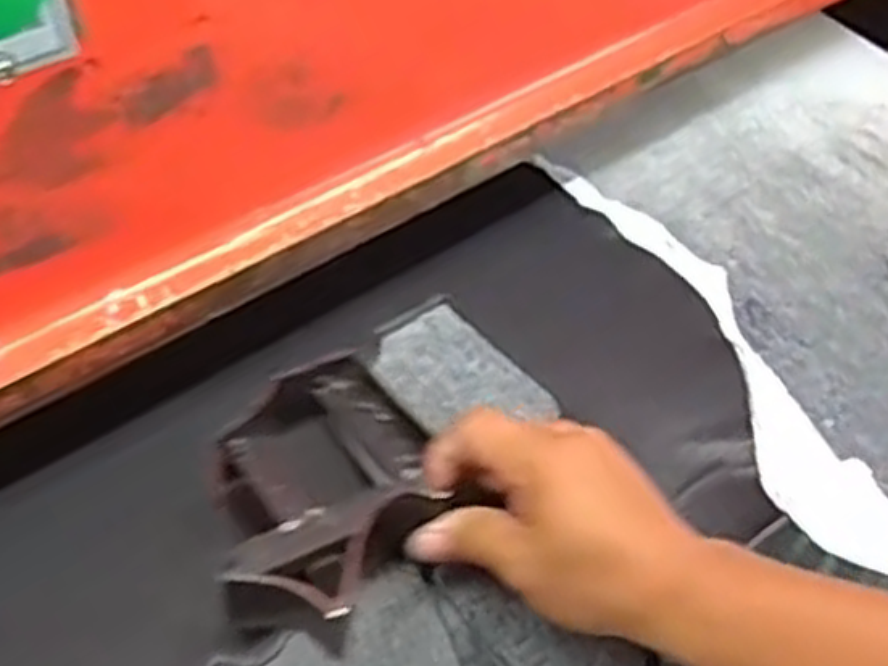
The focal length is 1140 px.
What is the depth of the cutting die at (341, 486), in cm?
50.1
